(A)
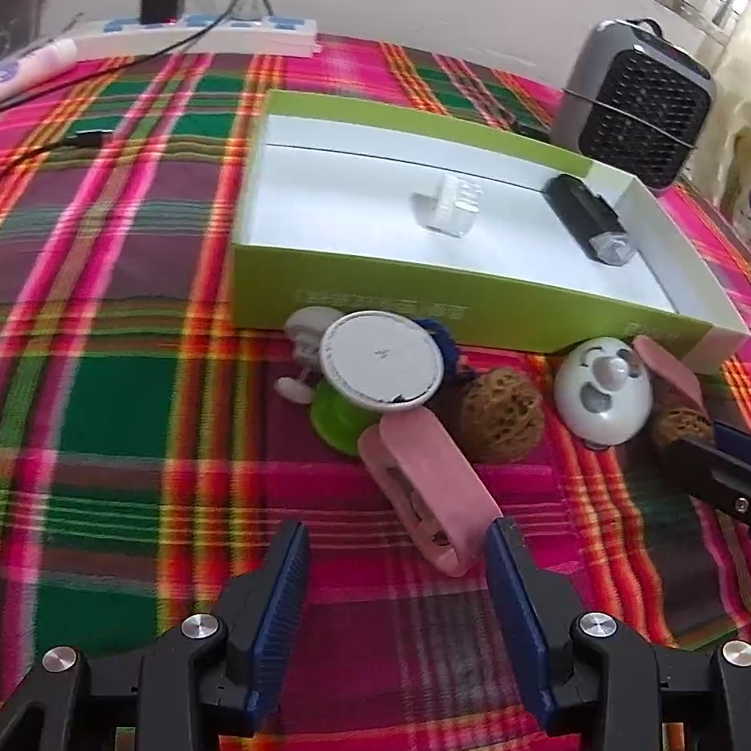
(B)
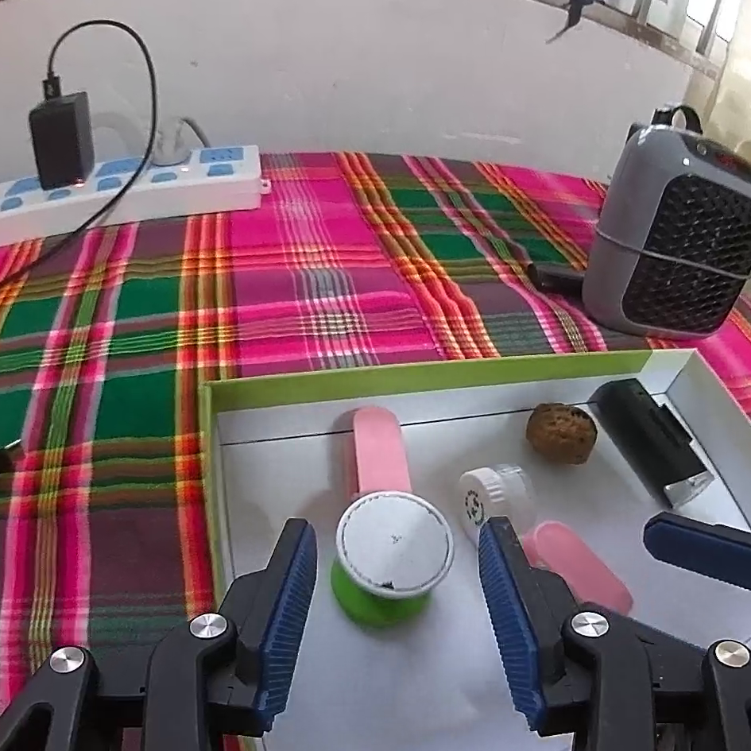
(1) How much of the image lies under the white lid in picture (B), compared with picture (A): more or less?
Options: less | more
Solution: less
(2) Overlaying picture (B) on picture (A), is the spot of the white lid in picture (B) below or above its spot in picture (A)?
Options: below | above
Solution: below
